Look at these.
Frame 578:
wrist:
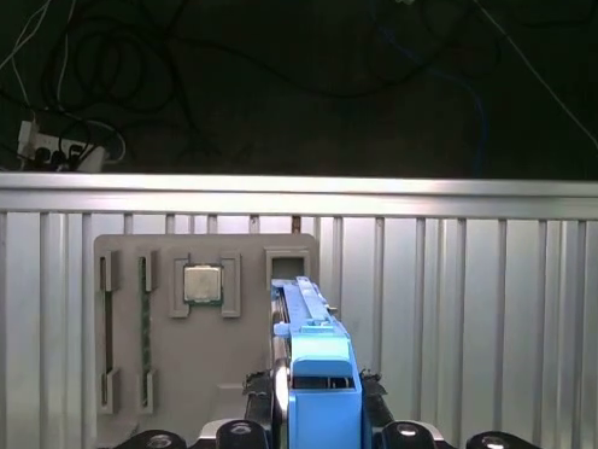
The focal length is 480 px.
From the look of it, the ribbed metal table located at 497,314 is 47 cm from the camera.
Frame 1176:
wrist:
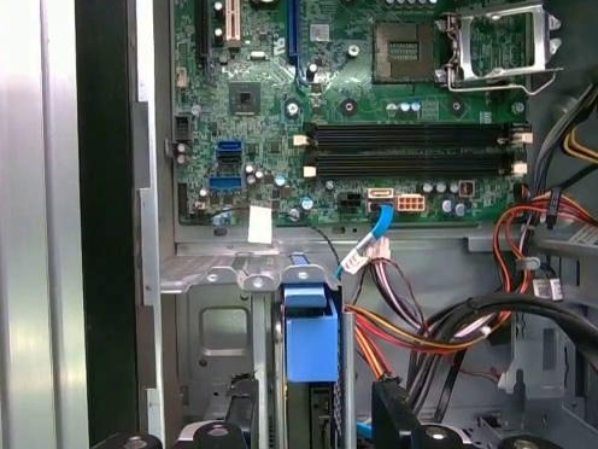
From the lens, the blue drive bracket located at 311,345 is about 19 cm away.
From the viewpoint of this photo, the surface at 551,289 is 30 cm away.
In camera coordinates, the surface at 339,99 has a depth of 33 cm.
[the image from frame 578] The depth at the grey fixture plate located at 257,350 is 44 cm.
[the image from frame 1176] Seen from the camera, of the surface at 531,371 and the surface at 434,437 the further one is the surface at 531,371.
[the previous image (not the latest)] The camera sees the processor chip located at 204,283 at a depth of 43 cm.
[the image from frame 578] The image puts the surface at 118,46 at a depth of 124 cm.
